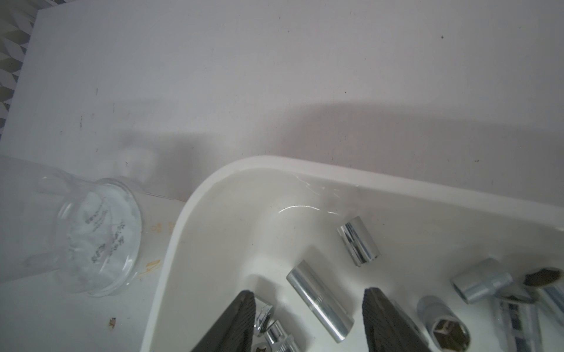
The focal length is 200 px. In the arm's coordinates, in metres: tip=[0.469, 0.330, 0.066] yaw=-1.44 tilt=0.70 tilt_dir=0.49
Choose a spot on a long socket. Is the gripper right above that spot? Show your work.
Long socket: pixel (320, 305)
Where the gripper would land: (315, 275)
Error right in the image ~ 0.003 m
Error up in the image ~ -0.015 m
Image right, in the arm's axes = (cos(yaw), sin(yaw)) = (cos(-1.44), sin(-1.44)) = (0.130, -0.991)
Image up, in the arm's axes = (-sin(yaw), cos(yaw)) = (0.991, 0.130)
Move = error right * image right + error up * image up = 0.003 * (0.130, -0.991) + (-0.015) * (0.991, 0.130) = (-0.014, -0.005) m
Goal = tip + move = (0.469, 0.330) + (-0.014, -0.005) = (0.455, 0.325) m
Distance to move = sqrt((-0.014)**2 + (-0.005)**2) = 0.015 m
Lined up (within 0.02 m)? 0.015 < 0.02, so yes
